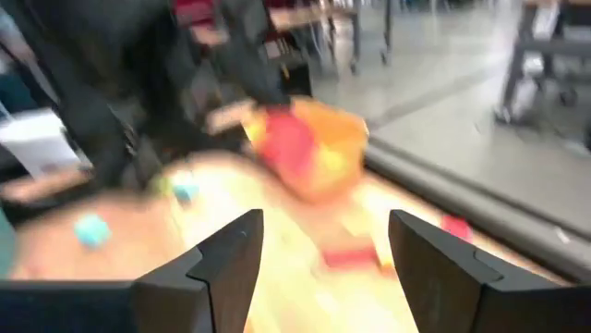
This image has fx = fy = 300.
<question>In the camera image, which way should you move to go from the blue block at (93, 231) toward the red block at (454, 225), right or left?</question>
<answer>right</answer>
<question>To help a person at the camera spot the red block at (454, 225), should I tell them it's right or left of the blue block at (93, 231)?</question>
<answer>right</answer>
